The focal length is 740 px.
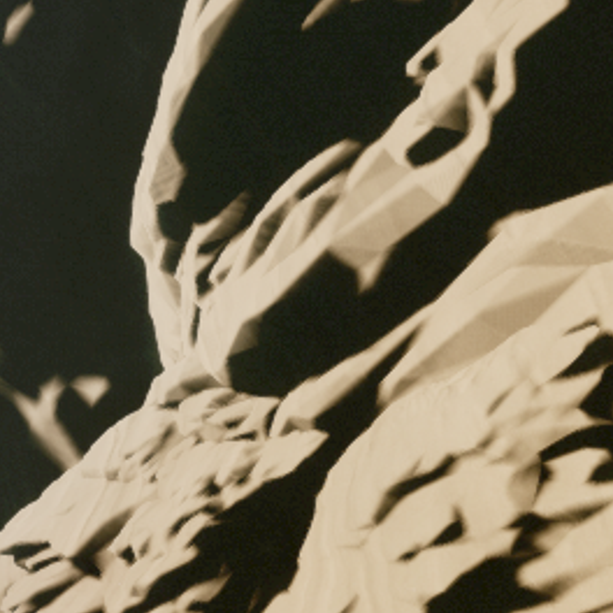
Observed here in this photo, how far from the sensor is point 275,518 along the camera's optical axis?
1491 cm

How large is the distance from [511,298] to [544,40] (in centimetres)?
433

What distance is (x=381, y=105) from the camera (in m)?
15.1

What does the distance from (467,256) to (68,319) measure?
2252 centimetres

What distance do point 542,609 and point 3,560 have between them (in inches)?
567

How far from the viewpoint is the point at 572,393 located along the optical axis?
1117 cm

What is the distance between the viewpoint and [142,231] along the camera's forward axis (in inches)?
797

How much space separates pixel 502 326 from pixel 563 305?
1032 mm

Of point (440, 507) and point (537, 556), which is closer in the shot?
point (537, 556)

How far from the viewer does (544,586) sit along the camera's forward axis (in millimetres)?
10451

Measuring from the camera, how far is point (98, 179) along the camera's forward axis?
109ft

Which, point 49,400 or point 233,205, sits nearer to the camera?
point 233,205

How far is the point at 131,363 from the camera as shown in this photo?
30196 millimetres

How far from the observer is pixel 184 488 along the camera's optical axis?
50.4 ft

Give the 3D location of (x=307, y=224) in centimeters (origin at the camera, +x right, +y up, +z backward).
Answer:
(-2, 181, -1546)

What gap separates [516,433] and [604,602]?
7.22ft

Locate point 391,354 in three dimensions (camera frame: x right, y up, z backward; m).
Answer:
(1.52, -0.76, -14.35)

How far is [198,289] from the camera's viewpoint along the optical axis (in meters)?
18.2

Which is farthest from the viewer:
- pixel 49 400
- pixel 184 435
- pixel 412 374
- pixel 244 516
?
pixel 49 400

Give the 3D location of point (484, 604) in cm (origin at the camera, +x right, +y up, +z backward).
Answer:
(226, -376, -1081)

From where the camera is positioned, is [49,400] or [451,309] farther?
[49,400]

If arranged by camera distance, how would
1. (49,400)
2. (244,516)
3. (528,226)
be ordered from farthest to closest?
(49,400) > (244,516) > (528,226)

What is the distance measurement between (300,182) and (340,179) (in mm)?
883
